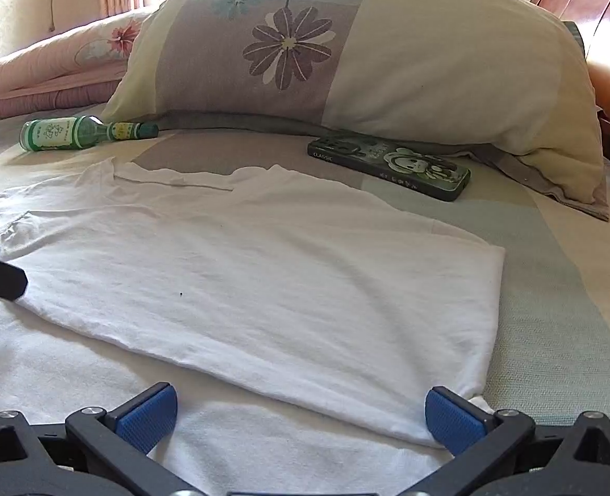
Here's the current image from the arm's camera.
How far is point (562, 302) from me, looking through this camera?
=> 20.6 cm
Point (277, 383) or point (26, 175), which one's closer?
=> point (277, 383)
What distance separates point (40, 462) from the camera?
=> 5.2 cm
